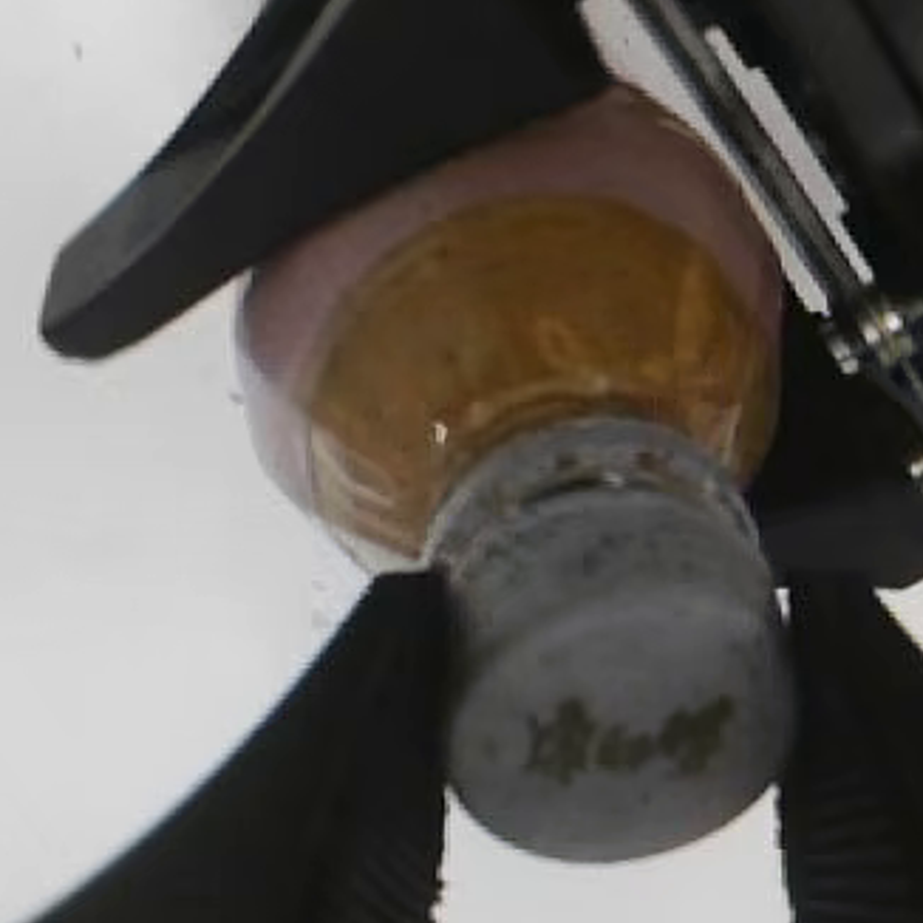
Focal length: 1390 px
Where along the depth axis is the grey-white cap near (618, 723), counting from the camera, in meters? Estimated at 0.103 meters.
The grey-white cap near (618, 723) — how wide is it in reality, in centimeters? Roughly 2.4 centimeters.
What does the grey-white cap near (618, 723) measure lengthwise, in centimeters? 3.5 centimeters, roughly.
